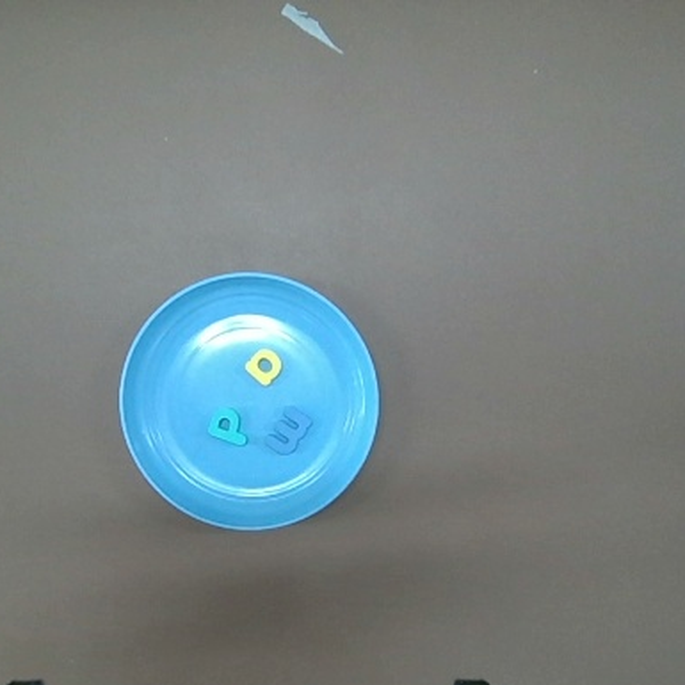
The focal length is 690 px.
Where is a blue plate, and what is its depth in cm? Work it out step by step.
Location: (248, 386)
Endpoints: (120, 401), (378, 401)
Span in the image = 378 - 120 = 258 px
True span ~ 19.7 cm
Depth = focal length * true span / span in the image = 690 * 19.7 / 258 = 52.7 cm
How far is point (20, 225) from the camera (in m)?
0.530
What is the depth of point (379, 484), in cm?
56.1
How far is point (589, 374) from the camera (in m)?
0.552
